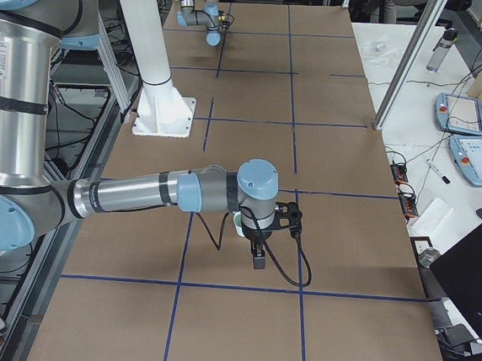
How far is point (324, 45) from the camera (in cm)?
186.2
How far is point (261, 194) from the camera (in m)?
0.569
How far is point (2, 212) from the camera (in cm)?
55.6
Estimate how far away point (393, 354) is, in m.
0.902
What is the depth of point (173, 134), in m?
1.409
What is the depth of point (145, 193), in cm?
71.3
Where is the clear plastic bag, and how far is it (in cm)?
(379, 52), 194.8 cm
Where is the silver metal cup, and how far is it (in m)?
(426, 257), 1.083 m
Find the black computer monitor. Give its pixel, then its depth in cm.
(476, 269), 81.6 cm
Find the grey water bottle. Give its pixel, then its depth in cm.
(438, 55), 180.0 cm
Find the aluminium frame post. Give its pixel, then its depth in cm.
(430, 15), 102.2 cm
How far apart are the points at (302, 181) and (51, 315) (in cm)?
98.9
